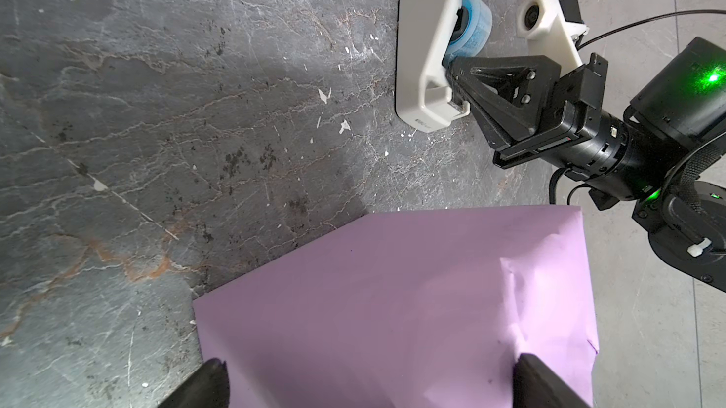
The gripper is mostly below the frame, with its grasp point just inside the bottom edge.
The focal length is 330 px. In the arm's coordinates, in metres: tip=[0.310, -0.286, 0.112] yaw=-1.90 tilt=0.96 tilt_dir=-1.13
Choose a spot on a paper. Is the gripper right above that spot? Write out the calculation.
Paper: pixel (369, 338)
Going straight down, the gripper lands at: (367, 381)
Error right in the picture ≈ -0.003 m
Error up in the picture ≈ 0.013 m
Picture right, in the arm's axes = (cos(yaw), sin(yaw)) = (cos(-1.90), sin(-1.90)) = (-0.323, -0.946)
Picture up, in the arm's axes = (-sin(yaw), cos(yaw)) = (0.946, -0.323)
Move = error right * picture right + error up * picture up = -0.003 * (-0.323, -0.946) + 0.013 * (0.946, -0.323) = (0.013, -0.001) m
Goal = tip + move = (0.310, -0.286) + (0.013, -0.001) = (0.323, -0.287) m
Distance to move = sqrt(0.013^2 + (-0.001)^2) = 0.013 m
Lined up (within 0.02 m)? 0.013 < 0.02, so yes
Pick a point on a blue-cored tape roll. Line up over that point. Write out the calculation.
Blue-cored tape roll: pixel (474, 17)
Going straight down, the gripper lands at: (367, 381)
Error right in the picture ≈ 0.156 m
Error up in the picture ≈ 0.197 m
Picture right, in the arm's axes = (cos(yaw), sin(yaw)) = (cos(-1.90), sin(-1.90)) = (-0.323, -0.946)
Picture up, in the arm's axes = (-sin(yaw), cos(yaw)) = (0.946, -0.323)
Move = error right * picture right + error up * picture up = 0.156 * (-0.323, -0.946) + 0.197 * (0.946, -0.323) = (0.136, -0.211) m
Goal = tip + move = (0.310, -0.286) + (0.136, -0.211) = (0.446, -0.497) m
Distance to move = sqrt(0.136^2 + (-0.211)^2) = 0.251 m
Lined up to begin with (within 0.02 m)? 0.251 >= 0.02, so no
